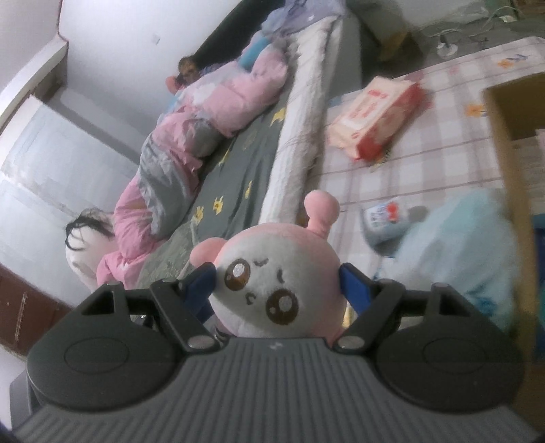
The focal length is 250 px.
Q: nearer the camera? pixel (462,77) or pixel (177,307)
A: pixel (177,307)
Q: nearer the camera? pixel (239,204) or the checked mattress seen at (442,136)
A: checked mattress seen at (442,136)
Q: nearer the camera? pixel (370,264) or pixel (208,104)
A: pixel (370,264)
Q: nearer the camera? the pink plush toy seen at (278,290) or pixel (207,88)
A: pink plush toy seen at (278,290)
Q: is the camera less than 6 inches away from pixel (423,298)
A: yes
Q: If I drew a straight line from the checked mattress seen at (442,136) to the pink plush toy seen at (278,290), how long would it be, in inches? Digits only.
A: 14.9
